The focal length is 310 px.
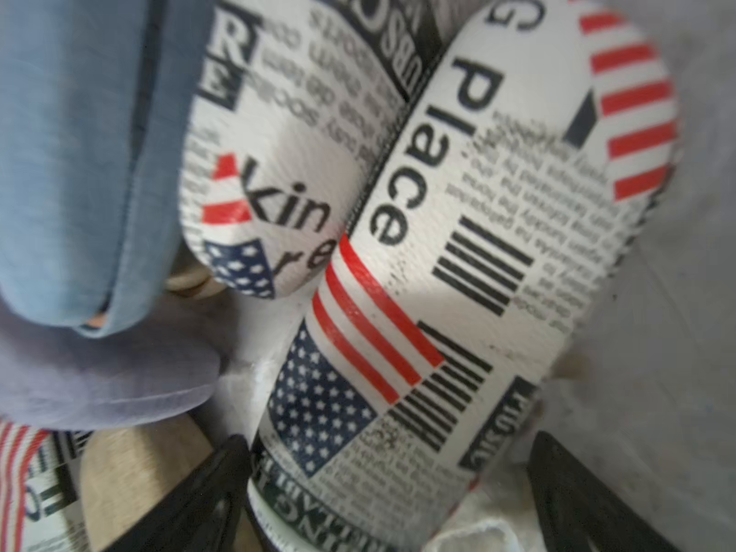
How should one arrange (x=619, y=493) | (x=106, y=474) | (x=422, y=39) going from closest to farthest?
(x=422, y=39) → (x=619, y=493) → (x=106, y=474)

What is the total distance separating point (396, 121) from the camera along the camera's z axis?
68 mm

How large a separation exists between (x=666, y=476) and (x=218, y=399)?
0.525ft

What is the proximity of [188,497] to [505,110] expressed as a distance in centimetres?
10.3

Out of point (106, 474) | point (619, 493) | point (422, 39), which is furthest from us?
point (106, 474)

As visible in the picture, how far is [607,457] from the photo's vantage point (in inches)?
3.40

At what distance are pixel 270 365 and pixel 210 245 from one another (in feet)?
0.256

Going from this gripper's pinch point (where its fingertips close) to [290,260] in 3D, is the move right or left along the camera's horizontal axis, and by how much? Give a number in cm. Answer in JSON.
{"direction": "left", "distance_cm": 2.4}

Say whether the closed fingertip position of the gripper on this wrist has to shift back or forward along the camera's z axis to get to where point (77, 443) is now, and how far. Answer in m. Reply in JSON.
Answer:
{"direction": "forward", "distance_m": 0.051}

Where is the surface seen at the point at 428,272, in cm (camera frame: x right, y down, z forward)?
(1.4, -0.1, 6.7)

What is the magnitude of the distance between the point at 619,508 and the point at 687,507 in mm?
42

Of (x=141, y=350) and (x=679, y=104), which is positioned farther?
(x=141, y=350)

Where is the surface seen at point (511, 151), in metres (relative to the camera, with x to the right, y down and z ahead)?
(0.029, -0.024, 0.061)

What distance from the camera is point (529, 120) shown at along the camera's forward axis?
6.0cm

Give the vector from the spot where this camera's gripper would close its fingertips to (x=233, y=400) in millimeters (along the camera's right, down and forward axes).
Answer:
(-65, 0, 43)

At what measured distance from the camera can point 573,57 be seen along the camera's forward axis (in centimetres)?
5.7

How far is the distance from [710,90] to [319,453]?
13.5 cm

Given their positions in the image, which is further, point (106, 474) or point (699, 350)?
point (106, 474)

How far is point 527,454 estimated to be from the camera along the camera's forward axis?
9.5cm

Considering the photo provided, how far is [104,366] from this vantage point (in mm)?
92

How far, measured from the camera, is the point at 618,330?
0.274 ft

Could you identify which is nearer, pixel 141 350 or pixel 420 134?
pixel 420 134

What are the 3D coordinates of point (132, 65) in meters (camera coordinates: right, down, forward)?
(-0.042, -0.035, 0.059)

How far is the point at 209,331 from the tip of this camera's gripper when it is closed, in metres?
0.092

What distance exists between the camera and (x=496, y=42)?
6.1 cm

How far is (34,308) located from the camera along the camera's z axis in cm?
7.6

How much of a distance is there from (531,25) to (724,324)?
8.6 centimetres
